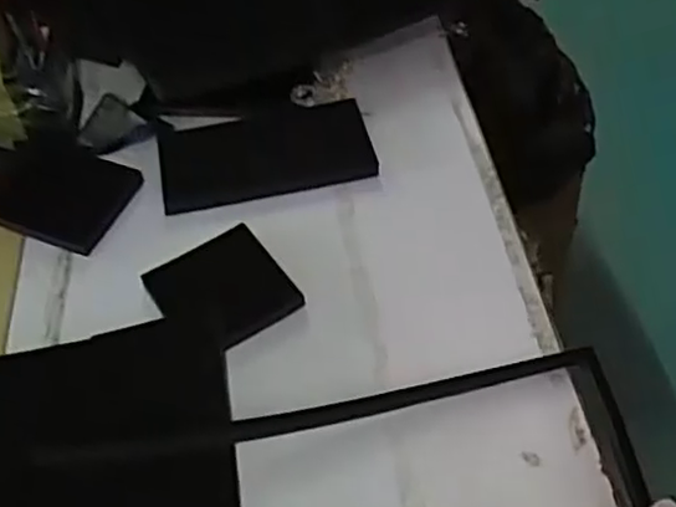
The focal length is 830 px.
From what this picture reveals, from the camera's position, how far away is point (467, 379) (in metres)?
0.56

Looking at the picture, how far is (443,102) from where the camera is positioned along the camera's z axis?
0.76 meters

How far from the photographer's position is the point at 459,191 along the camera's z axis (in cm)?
69.0

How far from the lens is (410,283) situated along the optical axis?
24.90 inches

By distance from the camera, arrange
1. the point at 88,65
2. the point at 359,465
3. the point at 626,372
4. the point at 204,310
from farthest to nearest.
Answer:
the point at 626,372 → the point at 88,65 → the point at 204,310 → the point at 359,465

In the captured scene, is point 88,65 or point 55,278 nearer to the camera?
point 55,278

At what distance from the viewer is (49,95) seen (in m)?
0.70

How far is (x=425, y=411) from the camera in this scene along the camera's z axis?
1.801ft

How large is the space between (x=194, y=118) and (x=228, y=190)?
0.10m

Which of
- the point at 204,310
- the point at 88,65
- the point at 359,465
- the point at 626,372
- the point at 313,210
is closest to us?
the point at 359,465

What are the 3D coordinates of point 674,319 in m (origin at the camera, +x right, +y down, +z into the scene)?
(0.788, 0.156, 1.944)

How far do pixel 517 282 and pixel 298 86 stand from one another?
11.10 inches

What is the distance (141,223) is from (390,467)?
30.2cm

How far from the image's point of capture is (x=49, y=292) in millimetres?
640

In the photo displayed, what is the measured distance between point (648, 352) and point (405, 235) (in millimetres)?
1425

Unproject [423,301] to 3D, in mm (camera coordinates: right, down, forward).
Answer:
(64, 36, 625)

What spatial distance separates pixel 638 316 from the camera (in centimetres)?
192.5

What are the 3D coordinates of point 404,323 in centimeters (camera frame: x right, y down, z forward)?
(5.0, 5.2, 61.7)

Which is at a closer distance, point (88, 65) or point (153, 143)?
point (153, 143)

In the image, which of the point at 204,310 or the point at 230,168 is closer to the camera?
the point at 204,310

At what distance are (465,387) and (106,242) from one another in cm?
31.6

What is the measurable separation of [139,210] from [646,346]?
151.6cm

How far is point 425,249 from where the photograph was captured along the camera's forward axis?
2.147 feet
